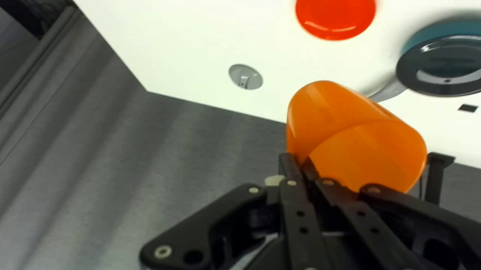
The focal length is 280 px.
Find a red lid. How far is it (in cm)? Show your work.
Location: (336, 19)
Edge pixels: (298, 20), (372, 20)
Apparent size = 372 − 298 = 74 px
Physical size ≈ 9.1 cm
Depth = focal length × physical size / apparent size = 280 × 9.1 / 74 = 34.4 cm
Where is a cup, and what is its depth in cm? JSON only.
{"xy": [334, 108], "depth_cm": 16.0}
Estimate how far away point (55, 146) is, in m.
1.28
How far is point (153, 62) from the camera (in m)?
0.64
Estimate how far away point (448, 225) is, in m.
0.10
